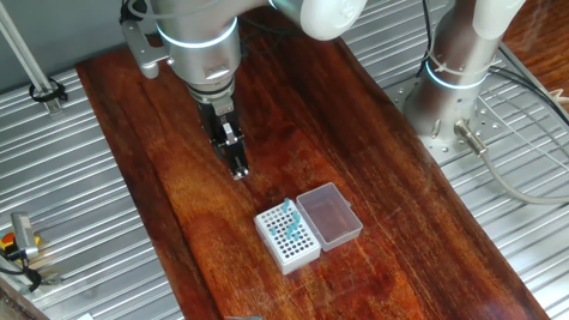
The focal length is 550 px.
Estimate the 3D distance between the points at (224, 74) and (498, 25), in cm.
50.3
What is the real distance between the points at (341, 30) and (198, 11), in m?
0.17
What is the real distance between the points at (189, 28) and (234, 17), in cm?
6.7
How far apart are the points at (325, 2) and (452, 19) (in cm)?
44.7
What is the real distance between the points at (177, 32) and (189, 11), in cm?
4.0
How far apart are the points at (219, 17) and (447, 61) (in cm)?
52.6
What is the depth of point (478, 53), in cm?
100.0
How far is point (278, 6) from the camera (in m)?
0.65
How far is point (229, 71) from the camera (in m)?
0.74
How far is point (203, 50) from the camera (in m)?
0.69
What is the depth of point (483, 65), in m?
1.04
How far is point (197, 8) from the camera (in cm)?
62.9
